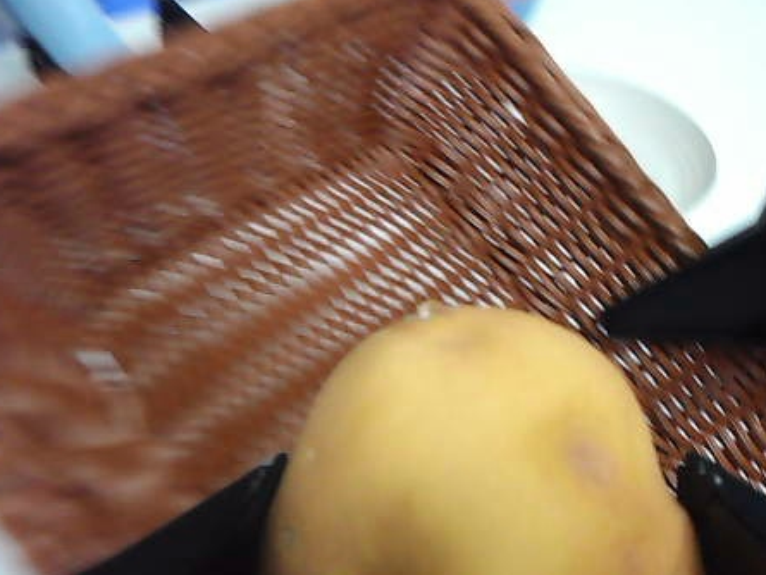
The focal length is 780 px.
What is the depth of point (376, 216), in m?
0.311
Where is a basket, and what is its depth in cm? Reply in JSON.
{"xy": [481, 185], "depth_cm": 31.3}
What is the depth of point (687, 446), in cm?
29.8
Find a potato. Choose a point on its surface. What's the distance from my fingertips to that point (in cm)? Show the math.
Where the fingertips would meet: pixel (484, 482), depth: about 13.3 cm
Potato: pixel (481, 572), depth: about 8.8 cm
Forward = object depth - fingertip depth = 8.8 - 13.3 = -4.5 cm
Right of the fingertips: about 0.0 cm
Down from the fingertips: about 0.1 cm
Distance = sqrt(forward^2 + right^2 + down^2) = sqrt((-4.5)^2 + 0.0^2 + 0.1^2) = 4.5 cm
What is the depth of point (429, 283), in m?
0.303
